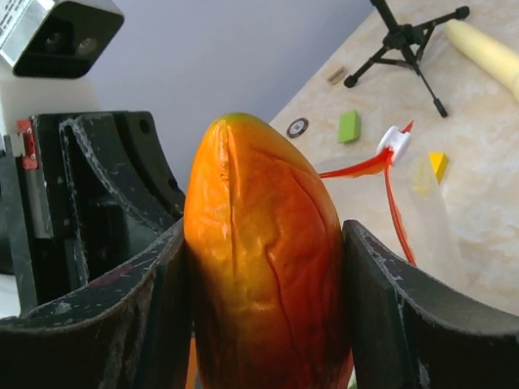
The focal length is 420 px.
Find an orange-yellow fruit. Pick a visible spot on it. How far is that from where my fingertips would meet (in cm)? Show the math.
Where the fingertips would meet: pixel (274, 228), depth ~ 14.9 cm
Orange-yellow fruit: pixel (263, 237), depth ~ 10.7 cm
Forward = object depth - fingertip depth = 10.7 - 14.9 = -4.2 cm
Right of the fingertips ~ -0.2 cm
Down from the fingertips ~ -0.3 cm
Distance = sqrt(forward**2 + right**2 + down**2) = sqrt((-4.2)**2 + (-0.2)**2 + (-0.3)**2) = 4.2 cm
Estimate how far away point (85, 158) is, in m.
0.179
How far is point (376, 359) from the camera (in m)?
0.087
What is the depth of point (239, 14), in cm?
71.2
